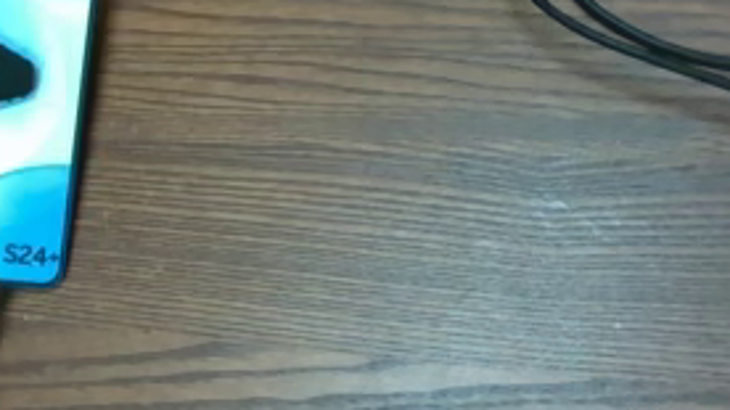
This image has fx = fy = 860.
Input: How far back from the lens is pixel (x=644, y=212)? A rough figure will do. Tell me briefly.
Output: 364 mm, roughly.
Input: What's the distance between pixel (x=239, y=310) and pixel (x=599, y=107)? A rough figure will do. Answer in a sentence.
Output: I'd say 177 mm.
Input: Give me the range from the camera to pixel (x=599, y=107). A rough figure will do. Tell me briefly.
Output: Looks like 377 mm.
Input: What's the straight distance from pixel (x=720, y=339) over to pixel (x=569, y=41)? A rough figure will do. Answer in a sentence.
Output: That's roughly 138 mm.
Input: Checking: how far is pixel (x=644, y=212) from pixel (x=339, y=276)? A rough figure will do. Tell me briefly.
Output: roughly 127 mm
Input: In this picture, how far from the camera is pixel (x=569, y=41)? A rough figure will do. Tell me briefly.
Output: Depth: 386 mm.
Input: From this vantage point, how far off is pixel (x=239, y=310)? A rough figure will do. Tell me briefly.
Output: Maybe 375 mm.
